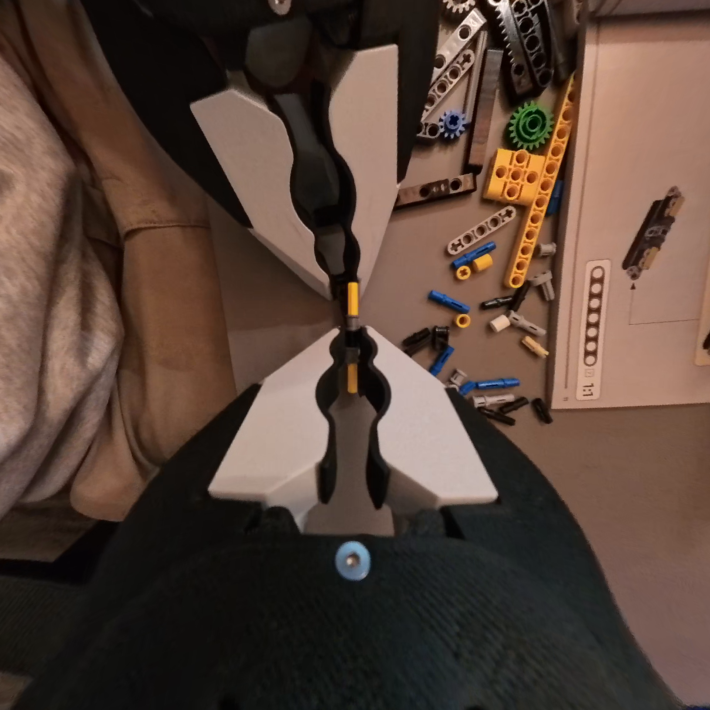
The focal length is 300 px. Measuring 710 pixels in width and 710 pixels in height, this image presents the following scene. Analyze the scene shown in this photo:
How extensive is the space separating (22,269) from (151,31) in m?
0.129

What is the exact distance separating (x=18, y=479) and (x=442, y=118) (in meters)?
0.325

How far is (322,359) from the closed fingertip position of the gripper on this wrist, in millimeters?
50

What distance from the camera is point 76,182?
15.9cm

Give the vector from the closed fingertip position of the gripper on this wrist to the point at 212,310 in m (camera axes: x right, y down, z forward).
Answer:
(-0.099, -0.016, 0.053)

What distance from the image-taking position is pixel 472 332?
0.579 ft

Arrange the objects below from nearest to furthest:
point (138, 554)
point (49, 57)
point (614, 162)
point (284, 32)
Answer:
point (138, 554), point (284, 32), point (614, 162), point (49, 57)

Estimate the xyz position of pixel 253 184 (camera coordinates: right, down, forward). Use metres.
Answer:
(-0.036, -0.060, 0.105)

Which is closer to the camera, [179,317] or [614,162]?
[614,162]

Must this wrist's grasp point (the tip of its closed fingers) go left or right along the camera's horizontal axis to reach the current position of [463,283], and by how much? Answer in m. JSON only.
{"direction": "right", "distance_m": 0.062}

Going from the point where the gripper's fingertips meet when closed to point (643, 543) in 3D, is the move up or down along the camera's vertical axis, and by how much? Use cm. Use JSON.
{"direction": "down", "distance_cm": 13.9}

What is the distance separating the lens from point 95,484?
0.227 m

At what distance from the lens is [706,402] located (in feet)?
0.567

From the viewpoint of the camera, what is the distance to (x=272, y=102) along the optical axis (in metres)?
0.097

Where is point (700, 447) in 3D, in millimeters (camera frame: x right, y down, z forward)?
(211, 57, 182)

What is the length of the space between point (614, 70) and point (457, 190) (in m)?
0.084

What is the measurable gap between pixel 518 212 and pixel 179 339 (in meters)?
0.229

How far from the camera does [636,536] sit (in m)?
0.196

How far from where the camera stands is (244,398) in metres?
0.089

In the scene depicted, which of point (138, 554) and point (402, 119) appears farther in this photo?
point (402, 119)

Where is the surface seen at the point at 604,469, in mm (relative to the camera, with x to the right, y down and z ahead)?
(158, 72, 189)

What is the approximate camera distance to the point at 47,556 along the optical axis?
10.80 inches

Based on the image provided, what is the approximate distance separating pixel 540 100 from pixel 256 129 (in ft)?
0.491

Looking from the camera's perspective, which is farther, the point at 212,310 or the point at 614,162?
the point at 212,310

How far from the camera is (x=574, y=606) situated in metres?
0.048

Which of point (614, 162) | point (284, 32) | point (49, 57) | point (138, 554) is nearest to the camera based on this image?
point (138, 554)

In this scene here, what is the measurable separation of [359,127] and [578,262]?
13.5 cm
